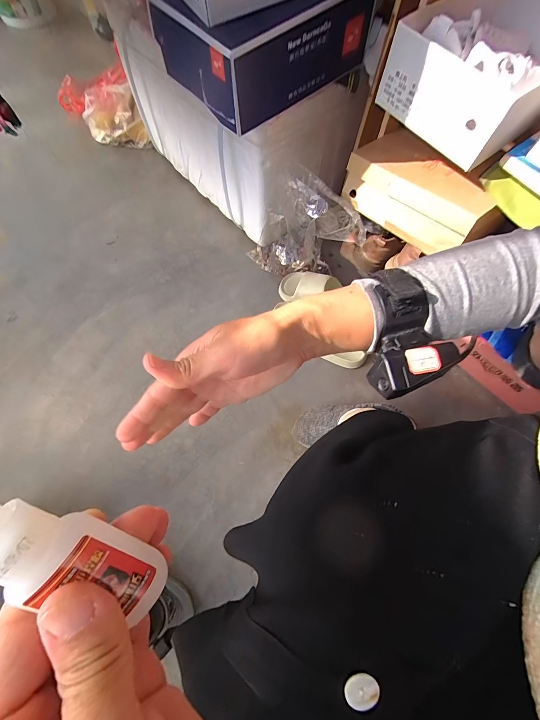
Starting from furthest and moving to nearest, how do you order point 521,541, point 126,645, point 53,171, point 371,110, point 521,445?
point 53,171 > point 371,110 > point 521,445 > point 521,541 > point 126,645

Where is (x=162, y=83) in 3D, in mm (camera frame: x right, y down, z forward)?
(-241, -620, 693)

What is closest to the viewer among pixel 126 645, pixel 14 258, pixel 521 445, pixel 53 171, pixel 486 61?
pixel 126 645

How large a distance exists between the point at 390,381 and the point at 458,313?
0.259ft

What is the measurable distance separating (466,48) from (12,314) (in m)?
1.045

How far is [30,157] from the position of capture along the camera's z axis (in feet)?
3.388

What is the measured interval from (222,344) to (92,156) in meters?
1.126

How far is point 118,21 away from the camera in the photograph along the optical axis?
2.169ft

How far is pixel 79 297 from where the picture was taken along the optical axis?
79.0 centimetres

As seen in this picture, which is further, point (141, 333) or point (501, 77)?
point (141, 333)

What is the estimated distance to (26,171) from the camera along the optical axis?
103.1cm

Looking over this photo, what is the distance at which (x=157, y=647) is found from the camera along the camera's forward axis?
18.17 inches

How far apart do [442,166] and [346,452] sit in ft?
1.831

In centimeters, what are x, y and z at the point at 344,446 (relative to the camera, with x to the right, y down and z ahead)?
(6.6, 7.6, 27.4)

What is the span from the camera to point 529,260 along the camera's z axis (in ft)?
0.744

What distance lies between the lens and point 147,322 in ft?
2.534

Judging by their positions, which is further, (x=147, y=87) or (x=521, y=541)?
(x=147, y=87)

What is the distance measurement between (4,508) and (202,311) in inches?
27.65

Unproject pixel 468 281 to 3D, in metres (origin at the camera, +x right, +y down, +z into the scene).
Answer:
(0.149, -0.059, 0.233)

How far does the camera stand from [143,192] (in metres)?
0.903

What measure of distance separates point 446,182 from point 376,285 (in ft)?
1.416

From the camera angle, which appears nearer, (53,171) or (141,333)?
(141,333)

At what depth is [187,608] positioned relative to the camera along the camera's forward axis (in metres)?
0.530
